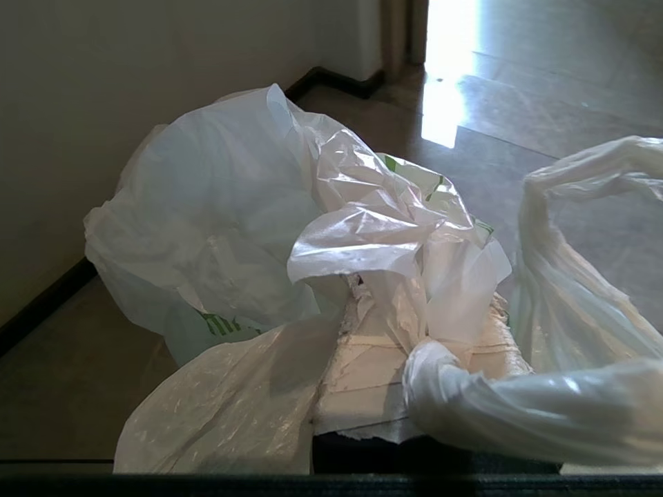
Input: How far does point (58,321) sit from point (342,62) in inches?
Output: 36.6 inches.
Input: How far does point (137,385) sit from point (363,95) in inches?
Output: 36.3 inches.
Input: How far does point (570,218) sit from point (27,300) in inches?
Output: 43.0 inches.
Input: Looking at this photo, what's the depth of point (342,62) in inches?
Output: 49.2 inches.
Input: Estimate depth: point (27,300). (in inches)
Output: 34.8 inches.
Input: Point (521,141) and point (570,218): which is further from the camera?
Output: Point (521,141).
